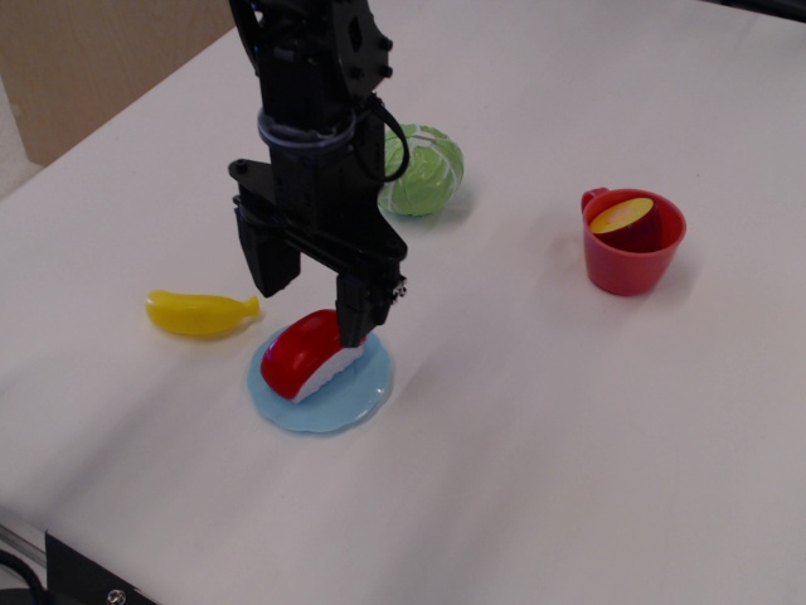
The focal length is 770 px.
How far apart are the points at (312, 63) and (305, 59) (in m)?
0.003
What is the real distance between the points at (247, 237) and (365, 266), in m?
0.069
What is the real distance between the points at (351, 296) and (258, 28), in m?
0.117
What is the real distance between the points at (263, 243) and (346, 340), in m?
0.062
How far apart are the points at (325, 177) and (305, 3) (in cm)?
7.8
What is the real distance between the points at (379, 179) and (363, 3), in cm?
9.2
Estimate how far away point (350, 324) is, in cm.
35.6
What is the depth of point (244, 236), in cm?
37.0
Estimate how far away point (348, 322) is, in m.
0.356
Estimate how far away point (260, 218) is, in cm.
36.5
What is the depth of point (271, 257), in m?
0.383
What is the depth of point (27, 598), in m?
0.258
